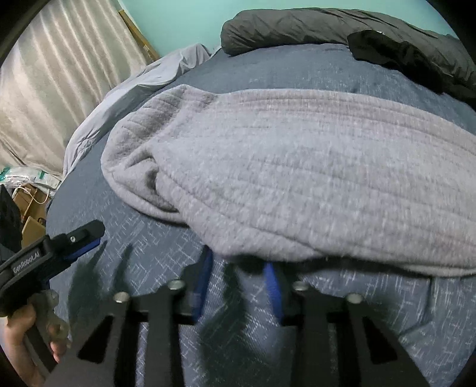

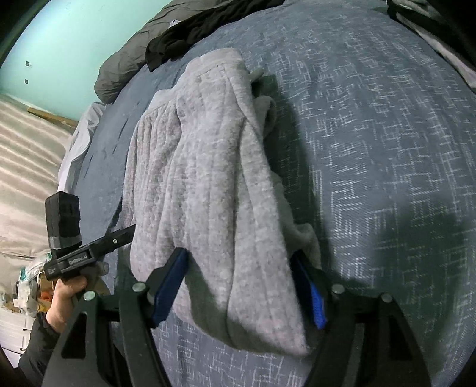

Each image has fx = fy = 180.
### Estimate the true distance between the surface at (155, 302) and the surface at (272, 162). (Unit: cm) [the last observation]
14.4

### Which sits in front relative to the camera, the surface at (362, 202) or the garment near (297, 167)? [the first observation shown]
surface at (362, 202)

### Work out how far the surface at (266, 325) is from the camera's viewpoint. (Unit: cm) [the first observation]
10.2

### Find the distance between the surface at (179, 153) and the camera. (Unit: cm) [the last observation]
13.8

